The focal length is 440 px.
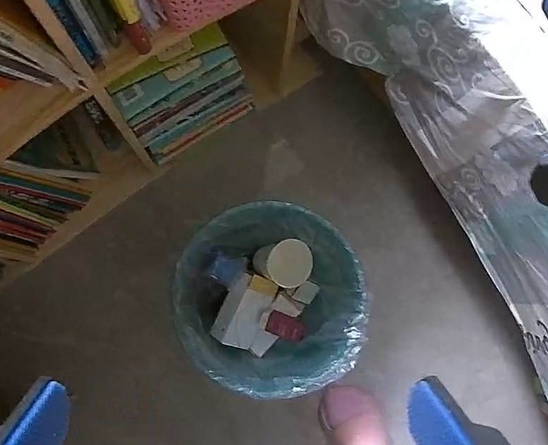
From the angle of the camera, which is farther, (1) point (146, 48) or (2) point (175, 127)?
(2) point (175, 127)

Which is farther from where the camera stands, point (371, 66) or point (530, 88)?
point (371, 66)

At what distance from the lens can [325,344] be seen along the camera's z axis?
0.554 metres

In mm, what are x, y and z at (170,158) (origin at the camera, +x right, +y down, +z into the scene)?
(-188, -121, 781)

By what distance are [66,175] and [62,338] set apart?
30.9cm

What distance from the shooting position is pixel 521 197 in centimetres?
51.3

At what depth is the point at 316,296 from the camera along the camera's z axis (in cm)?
65.4

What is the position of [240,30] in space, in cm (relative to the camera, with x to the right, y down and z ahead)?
(-5.5, -35.6, 74.8)

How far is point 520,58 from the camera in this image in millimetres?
410

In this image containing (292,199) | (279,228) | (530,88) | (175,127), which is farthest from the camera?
(292,199)

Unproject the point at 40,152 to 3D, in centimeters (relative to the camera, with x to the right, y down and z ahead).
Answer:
(-37.5, -12.3, 63.3)

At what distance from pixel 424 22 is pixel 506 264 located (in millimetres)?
390

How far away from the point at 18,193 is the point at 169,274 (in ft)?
1.029

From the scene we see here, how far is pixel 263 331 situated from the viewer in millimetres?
662

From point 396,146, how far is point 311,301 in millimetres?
385

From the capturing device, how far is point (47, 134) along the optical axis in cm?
68.8

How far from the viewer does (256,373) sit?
1.801 ft

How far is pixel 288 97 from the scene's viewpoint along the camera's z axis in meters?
0.858

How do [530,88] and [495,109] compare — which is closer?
[530,88]

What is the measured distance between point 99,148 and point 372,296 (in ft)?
1.926

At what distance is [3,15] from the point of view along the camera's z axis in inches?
10.92

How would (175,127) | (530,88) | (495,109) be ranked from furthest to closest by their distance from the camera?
1. (175,127)
2. (495,109)
3. (530,88)

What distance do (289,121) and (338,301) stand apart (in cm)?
41.2
